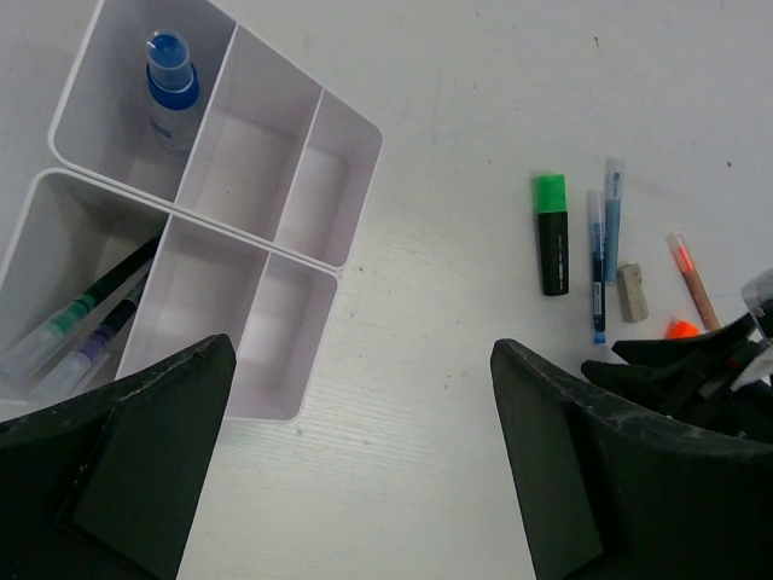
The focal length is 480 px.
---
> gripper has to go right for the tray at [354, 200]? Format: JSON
{"value": false}
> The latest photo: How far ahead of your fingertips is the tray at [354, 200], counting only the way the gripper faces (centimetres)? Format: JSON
{"value_cm": 17}
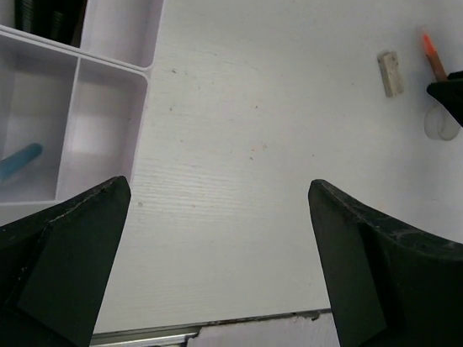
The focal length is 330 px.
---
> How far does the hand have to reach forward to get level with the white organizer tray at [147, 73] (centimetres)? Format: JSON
{"value_cm": 11}
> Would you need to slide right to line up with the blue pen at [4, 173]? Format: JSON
{"value": false}
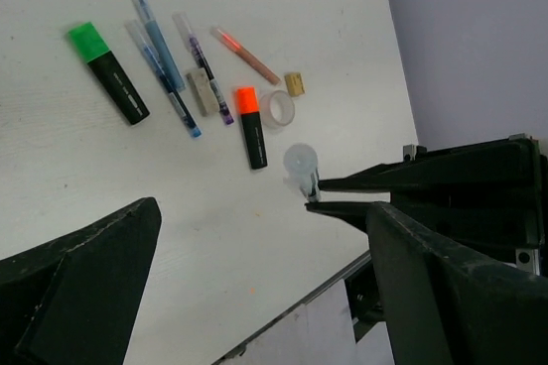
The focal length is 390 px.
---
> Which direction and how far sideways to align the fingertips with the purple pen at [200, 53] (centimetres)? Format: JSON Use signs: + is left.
{"left_cm": 9}
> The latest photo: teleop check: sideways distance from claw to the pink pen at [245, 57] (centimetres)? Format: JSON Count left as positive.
{"left_cm": 4}
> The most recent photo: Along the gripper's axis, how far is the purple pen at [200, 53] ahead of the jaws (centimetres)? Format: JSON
{"value_cm": 31}
